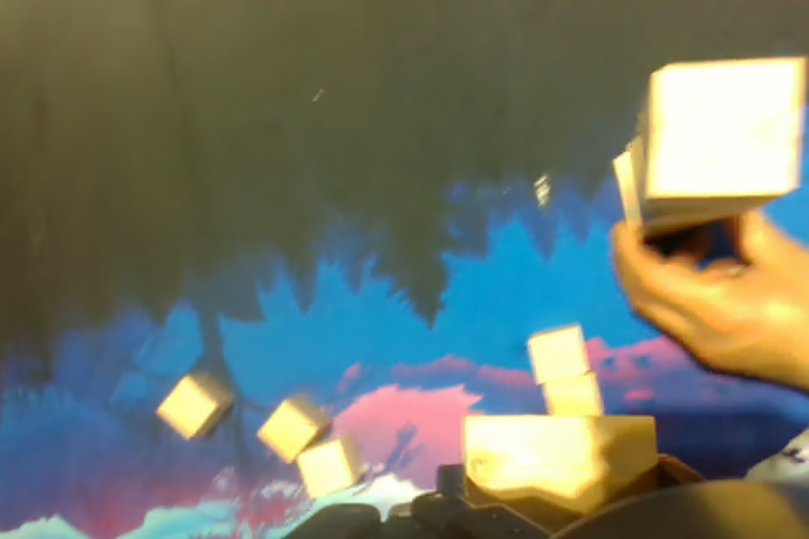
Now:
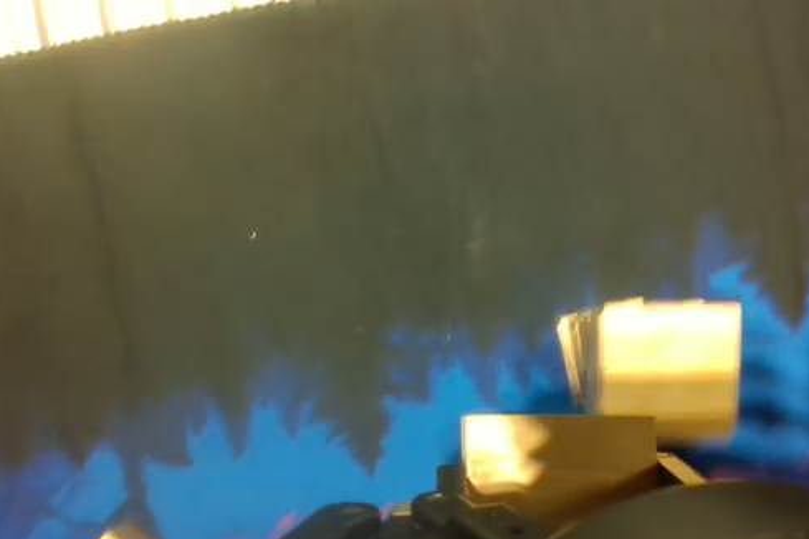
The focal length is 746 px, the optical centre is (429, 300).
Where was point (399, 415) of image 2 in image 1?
[458, 268]
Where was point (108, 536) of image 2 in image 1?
[187, 379]
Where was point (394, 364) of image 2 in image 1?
[453, 219]
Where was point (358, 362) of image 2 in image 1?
[417, 219]
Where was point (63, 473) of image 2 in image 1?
[145, 330]
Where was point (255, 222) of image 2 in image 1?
[317, 84]
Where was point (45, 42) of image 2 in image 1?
out of view
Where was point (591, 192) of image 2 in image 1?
[651, 36]
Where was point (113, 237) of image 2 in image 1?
[185, 105]
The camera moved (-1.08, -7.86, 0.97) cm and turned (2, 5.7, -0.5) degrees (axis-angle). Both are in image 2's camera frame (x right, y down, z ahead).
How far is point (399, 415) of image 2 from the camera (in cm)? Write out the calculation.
Same point in image 1: (458, 268)
Lens distortion: small
Without the rotation = (458, 268) rotated by (-2, -5.7, 0.5) degrees = (384, 294)
Parallax in y = 294 - 415 = -121 px
Pixels from centre = 294 - 300 = -6 px
Depth = (focal length × move down - pixels from centre × move ahead) / parallax = (746 × (-7.86) - (-6) × 0.97) / (-121) = (-5863.56 - (-5.82)) / (-121) = -5857.74 / (-121) = 48.4 cm
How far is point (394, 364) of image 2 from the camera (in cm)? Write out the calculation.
Same point in image 1: (453, 219)
Lens distortion: small
Without the rotation = (453, 219) rotated by (-2, -5.7, 0.5) degrees = (379, 245)
Parallax in y = 245 - 364 = -119 px
Pixels from centre = 245 - 300 = -55 px
Depth = (focal length × move down - pixels from centre × move ahead) / parallax = (746 × (-7.86) - (-55) × 0.97) / (-119) = (-5863.56 - (-53.35)) / (-119) = -5810.21 / (-119) = 48.8 cm
